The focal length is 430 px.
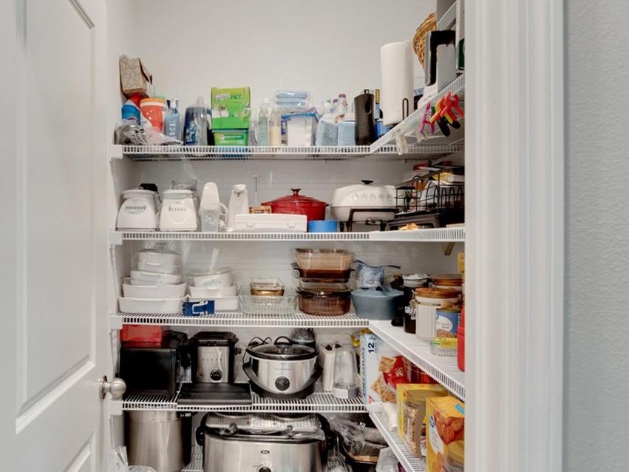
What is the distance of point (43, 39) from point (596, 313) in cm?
102

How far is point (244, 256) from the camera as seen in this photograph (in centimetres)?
205

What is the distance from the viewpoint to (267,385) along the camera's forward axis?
1774mm

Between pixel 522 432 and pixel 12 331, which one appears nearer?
pixel 522 432

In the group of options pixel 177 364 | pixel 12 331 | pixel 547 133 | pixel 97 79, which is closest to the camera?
pixel 547 133

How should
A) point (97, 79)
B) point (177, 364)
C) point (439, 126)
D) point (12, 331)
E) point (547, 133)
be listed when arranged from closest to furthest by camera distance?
point (547, 133)
point (12, 331)
point (97, 79)
point (439, 126)
point (177, 364)

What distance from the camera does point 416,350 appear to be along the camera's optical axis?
119 cm

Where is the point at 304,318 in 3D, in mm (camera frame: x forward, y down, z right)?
(1801, 334, -65)

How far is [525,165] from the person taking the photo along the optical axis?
0.54 metres

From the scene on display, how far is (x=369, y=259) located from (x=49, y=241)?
1.55 meters

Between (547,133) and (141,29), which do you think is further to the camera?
(141,29)

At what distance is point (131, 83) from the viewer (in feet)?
5.40

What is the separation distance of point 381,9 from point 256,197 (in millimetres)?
1084

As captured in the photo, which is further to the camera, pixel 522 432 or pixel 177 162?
pixel 177 162

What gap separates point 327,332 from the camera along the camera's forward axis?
209cm

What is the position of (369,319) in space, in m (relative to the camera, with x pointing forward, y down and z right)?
(1.76, 0.32, 0.19)

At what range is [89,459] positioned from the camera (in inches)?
40.5

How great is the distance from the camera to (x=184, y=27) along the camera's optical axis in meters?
1.96

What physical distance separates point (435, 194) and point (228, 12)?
4.55ft

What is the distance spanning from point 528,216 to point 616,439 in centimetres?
28

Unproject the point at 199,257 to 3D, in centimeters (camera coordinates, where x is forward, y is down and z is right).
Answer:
(202, 10, -57)

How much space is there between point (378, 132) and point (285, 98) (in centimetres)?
43

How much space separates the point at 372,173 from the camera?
2.15 metres
